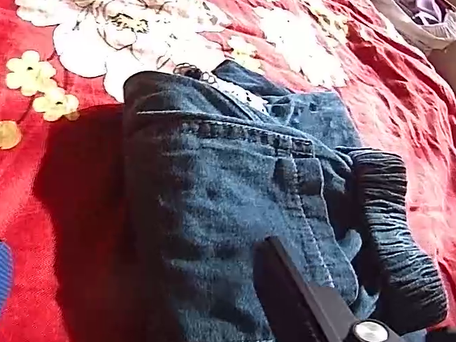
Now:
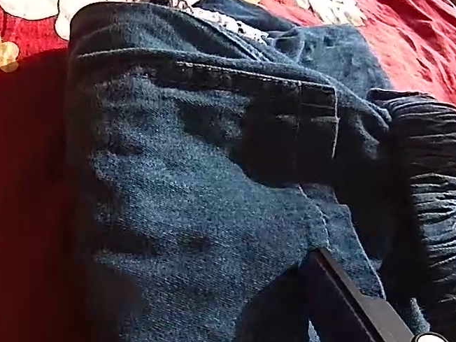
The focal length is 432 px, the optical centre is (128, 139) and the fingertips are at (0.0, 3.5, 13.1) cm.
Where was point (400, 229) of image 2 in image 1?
[361, 238]
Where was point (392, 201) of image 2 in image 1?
[356, 220]
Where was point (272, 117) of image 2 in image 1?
[277, 159]
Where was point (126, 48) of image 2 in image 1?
[174, 110]
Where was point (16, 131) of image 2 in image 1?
[82, 167]
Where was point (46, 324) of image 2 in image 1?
[114, 307]
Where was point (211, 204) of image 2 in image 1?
[237, 223]
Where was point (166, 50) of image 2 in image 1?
[202, 113]
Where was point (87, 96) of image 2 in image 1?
[146, 144]
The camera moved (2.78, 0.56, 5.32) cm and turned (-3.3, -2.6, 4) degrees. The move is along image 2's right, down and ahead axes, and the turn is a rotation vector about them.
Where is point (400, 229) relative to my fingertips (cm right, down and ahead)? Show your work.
Same point in image 1: (361, 238)
Lens distortion: too large to triangulate
Depth by eye: about 12.0 cm
Right of the camera: about 9.0 cm
Down from the camera: about 3.0 cm
Offset = (right, down, depth) - fingertips = (9.0, 3.0, 12.0) - (0.0, 3.5, 13.1) = (9.0, -0.5, -1.1) cm
If I closed now, would that point be between the fingertips? no
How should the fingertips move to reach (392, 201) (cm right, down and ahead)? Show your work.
Same point in image 1: (356, 220)
Lens distortion: too large to triangulate
Depth by eye: about 12.4 cm
Right of the camera: about 8.8 cm
Down from the camera: about 2.1 cm
Offset = (right, down, depth) - fingertips = (8.8, 2.1, 12.4) - (0.0, 3.5, 13.1) = (8.8, -1.4, -0.7) cm
If I closed now, would that point be between the fingertips? no
